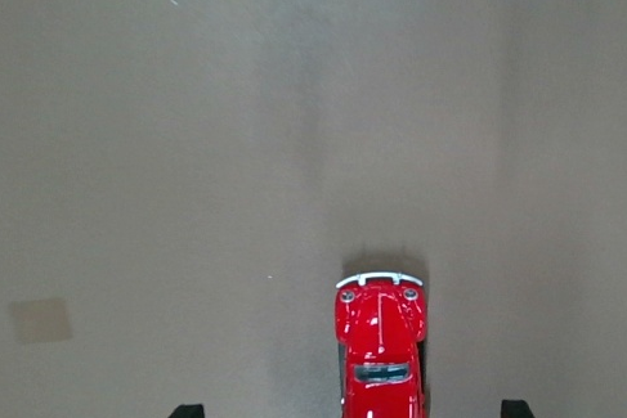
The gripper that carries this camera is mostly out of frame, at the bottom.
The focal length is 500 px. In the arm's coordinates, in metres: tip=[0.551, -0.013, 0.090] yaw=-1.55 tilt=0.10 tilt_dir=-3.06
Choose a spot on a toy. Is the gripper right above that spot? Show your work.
Toy: at (381, 378)
Spot straight below the gripper: (365, 323)
Gap right in the picture ≈ 0.007 m
Gap up in the picture ≈ -0.026 m
Picture right, in the arm's axes = (cos(yaw), sin(yaw)) = (cos(-1.55), sin(-1.55)) = (0.021, -1.000)
Picture up, in the arm's axes = (-sin(yaw), cos(yaw)) = (1.000, 0.021)
Move = gap right * picture right + gap up * picture up = 0.007 * (0.021, -1.000) + (-0.026) * (1.000, 0.021) = (-0.026, -0.008) m
Target = tip + move = (0.551, -0.013) + (-0.026, -0.008) = (0.525, -0.021) m
Length of the move = sqrt((-0.026)^2 + (-0.008)^2) = 0.027 m
Lined up (within 0.02 m)? 0.027 >= 0.02, so no
